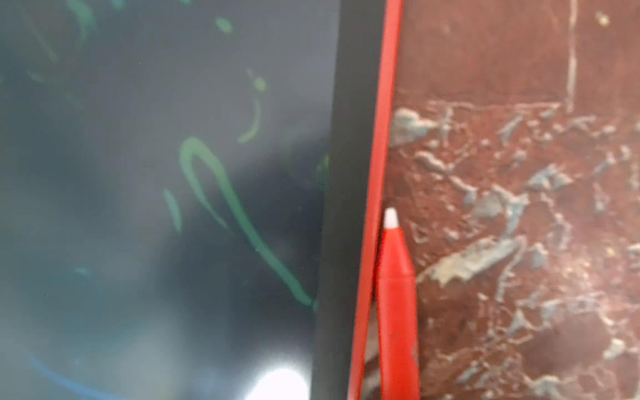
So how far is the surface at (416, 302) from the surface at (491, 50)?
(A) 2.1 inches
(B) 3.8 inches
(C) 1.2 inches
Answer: (A) 2.1 inches
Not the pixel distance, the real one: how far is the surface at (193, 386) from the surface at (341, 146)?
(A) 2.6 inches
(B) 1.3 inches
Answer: (A) 2.6 inches
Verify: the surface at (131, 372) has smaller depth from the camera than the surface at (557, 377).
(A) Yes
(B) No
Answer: (B) No
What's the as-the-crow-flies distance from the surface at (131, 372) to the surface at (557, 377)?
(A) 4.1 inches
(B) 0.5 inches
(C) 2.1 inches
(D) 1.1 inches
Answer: (A) 4.1 inches
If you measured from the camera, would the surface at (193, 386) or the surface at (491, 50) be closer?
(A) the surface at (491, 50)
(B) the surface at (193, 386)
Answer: (A) the surface at (491, 50)
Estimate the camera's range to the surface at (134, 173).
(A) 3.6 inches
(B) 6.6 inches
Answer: (A) 3.6 inches
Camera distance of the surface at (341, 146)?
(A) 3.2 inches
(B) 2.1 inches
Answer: (A) 3.2 inches
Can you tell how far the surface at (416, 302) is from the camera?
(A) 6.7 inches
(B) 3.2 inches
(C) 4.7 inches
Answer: (B) 3.2 inches
